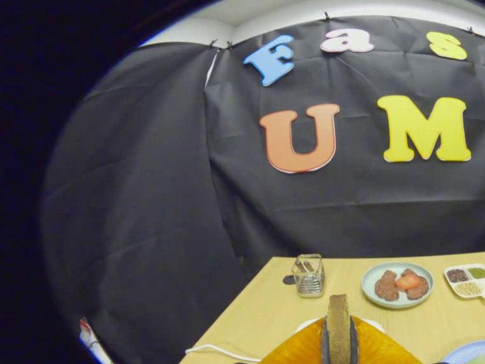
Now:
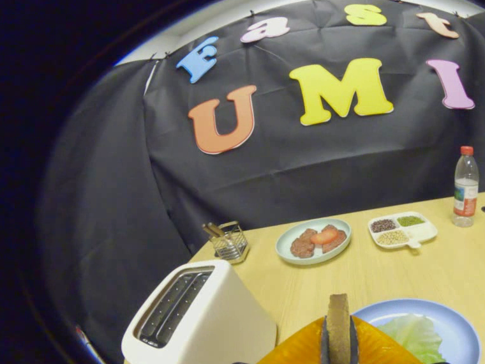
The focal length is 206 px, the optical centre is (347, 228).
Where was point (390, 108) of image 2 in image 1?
[468, 156]
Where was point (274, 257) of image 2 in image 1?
[358, 296]
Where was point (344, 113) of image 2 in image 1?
[426, 155]
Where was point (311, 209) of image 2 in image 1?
[382, 247]
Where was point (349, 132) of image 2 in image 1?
[428, 175]
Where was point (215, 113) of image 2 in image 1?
[292, 128]
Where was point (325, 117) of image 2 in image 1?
[408, 156]
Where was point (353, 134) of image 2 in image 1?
[431, 178]
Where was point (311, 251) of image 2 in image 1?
[396, 295]
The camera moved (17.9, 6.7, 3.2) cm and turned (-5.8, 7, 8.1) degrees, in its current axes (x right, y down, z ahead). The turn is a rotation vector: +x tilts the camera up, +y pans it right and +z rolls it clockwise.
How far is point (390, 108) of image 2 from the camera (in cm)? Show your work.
Same point in image 1: (468, 156)
Lens distortion: too large to triangulate
Depth ≈ 63.8 cm
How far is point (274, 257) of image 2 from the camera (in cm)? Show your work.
Same point in image 1: (358, 296)
Lens distortion: too large to triangulate
Depth ≈ 51.1 cm
